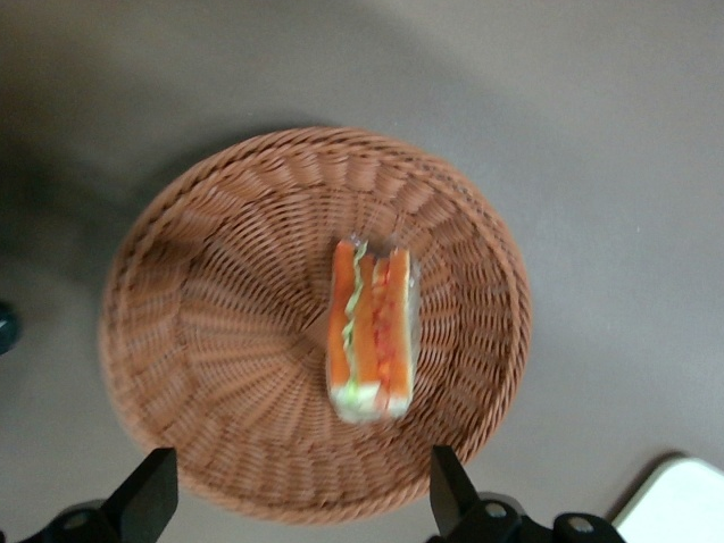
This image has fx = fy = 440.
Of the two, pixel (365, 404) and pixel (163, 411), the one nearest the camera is pixel (365, 404).
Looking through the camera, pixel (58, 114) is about 29 cm away.
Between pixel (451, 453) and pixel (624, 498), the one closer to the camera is pixel (451, 453).
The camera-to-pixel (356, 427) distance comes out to 36 cm.
